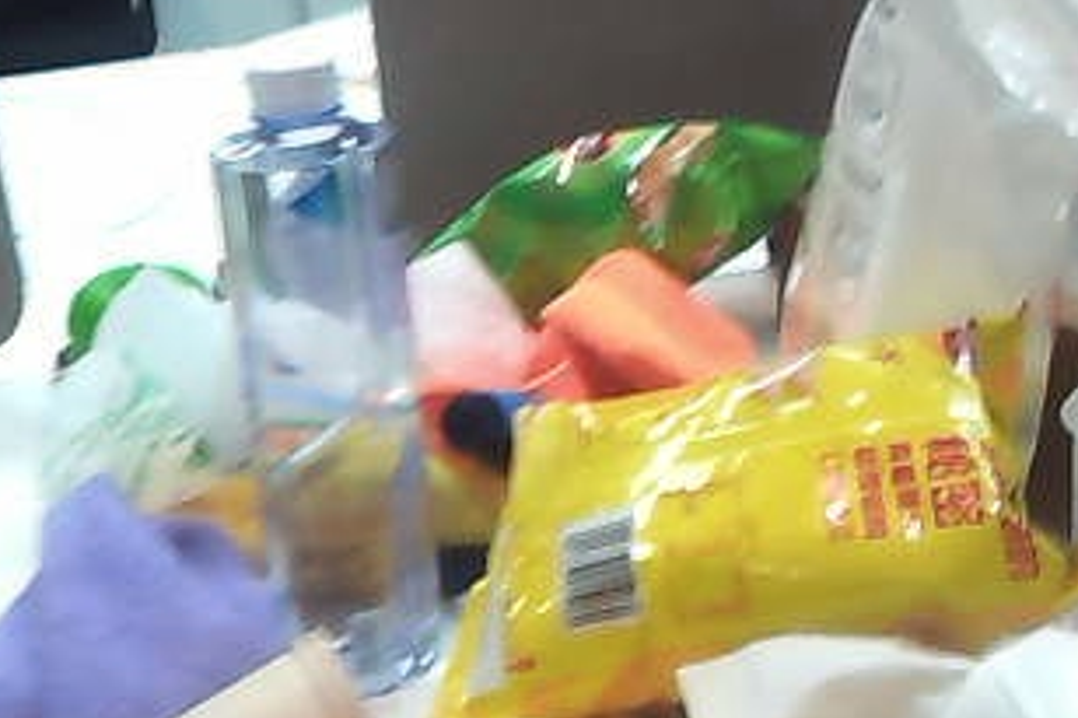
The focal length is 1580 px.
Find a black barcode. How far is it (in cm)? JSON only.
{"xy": [600, 544], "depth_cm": 51.3}
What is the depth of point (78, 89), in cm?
148.6
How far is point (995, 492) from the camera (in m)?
0.468
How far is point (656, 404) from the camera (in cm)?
54.6
